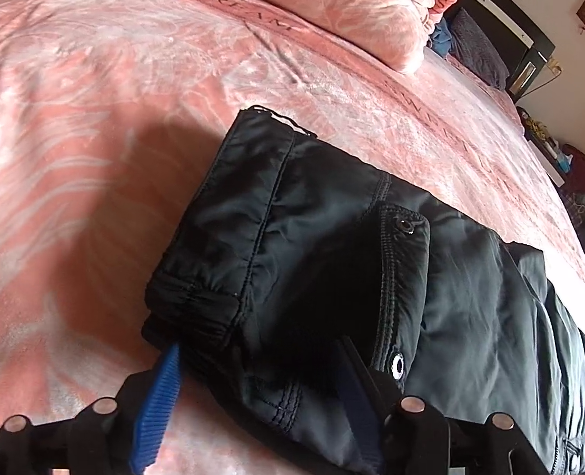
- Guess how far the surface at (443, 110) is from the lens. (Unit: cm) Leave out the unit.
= 58.2
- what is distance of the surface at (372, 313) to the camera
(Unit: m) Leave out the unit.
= 0.134
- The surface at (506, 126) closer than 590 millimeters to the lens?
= No
